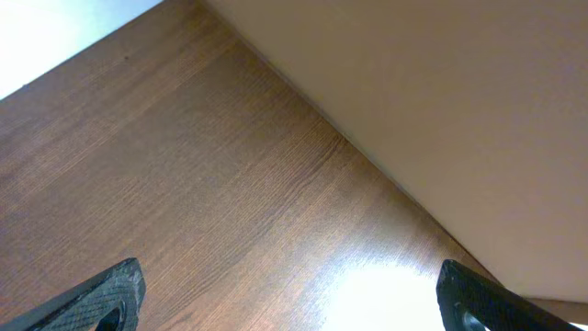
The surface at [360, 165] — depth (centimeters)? around 52.8 cm
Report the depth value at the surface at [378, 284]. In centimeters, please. around 47.8 cm
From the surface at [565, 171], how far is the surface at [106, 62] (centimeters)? around 64.6 cm
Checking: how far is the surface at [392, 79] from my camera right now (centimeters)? around 37.9 cm
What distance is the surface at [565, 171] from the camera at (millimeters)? around 307 mm
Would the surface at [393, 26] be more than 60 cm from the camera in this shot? no
